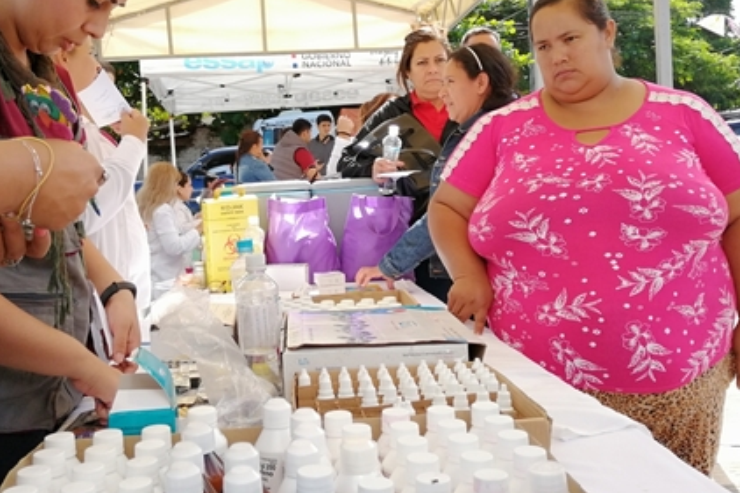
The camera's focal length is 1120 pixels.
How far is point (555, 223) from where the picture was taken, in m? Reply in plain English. Approximately 1.9 m.
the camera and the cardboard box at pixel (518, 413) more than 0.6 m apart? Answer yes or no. Yes
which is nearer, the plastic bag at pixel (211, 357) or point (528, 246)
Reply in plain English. The closer one is the plastic bag at pixel (211, 357).
